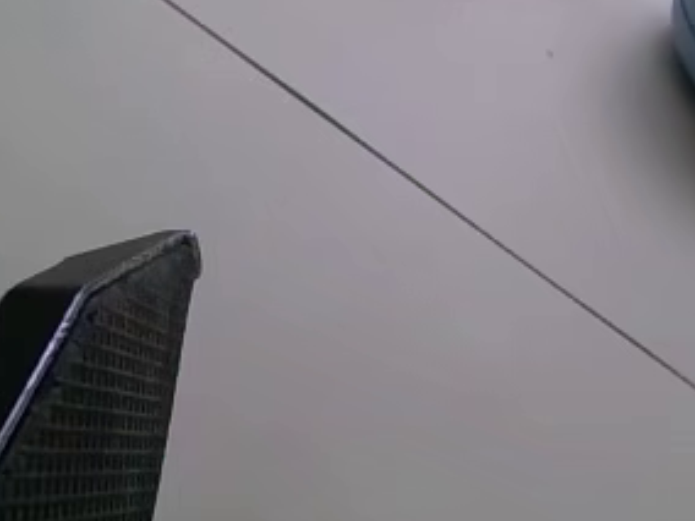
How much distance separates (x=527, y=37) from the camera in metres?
0.42

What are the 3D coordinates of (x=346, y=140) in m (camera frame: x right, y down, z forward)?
(0.000, -0.041, 0.327)

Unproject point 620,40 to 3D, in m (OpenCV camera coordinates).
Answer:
(0.133, -0.108, 0.463)

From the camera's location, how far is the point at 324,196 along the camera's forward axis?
1.000 feet

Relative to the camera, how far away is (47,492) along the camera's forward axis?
0.07m

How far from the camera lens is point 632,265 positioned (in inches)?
13.61

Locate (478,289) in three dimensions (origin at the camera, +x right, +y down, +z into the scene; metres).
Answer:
(0.042, 0.009, 0.306)

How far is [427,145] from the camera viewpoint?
0.34m

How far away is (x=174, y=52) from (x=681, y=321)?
198mm

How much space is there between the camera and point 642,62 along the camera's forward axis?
0.46 metres

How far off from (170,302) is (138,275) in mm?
11

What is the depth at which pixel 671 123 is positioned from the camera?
1.414 feet

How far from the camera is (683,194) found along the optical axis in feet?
1.28

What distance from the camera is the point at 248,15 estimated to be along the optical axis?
13.70 inches
